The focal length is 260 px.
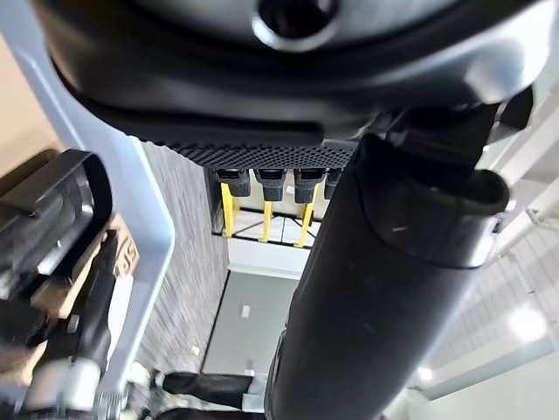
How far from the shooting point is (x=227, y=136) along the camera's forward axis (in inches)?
2.38

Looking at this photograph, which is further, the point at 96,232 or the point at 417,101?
the point at 96,232

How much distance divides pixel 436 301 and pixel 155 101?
7.7cm

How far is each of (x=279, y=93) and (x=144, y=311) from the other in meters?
0.589

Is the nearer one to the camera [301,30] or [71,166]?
[301,30]

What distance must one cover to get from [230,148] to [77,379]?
361 mm

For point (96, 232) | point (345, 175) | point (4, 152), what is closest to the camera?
point (345, 175)

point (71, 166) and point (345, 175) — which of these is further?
point (71, 166)

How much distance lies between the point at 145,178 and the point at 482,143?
523 mm

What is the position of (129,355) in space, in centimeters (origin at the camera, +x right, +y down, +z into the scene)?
(-29.5, 24.5, 48.0)

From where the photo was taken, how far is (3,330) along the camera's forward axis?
0.847 feet

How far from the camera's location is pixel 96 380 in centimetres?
30.5

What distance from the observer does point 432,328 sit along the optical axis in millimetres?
70

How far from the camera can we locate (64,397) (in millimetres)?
272

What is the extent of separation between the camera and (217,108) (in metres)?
0.053

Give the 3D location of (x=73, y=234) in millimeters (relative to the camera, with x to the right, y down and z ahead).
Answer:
(-295, 20, 357)

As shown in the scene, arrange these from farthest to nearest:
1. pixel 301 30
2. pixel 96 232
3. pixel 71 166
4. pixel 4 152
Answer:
pixel 96 232
pixel 71 166
pixel 4 152
pixel 301 30

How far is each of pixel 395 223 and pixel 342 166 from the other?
0.180ft

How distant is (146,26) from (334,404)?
0.362 ft

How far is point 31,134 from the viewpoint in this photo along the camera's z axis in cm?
29.6

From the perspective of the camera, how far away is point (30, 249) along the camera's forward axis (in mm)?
296

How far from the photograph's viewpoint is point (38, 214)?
29.7 cm

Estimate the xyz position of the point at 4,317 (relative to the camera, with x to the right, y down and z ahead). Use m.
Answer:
(-0.293, 0.099, 0.263)
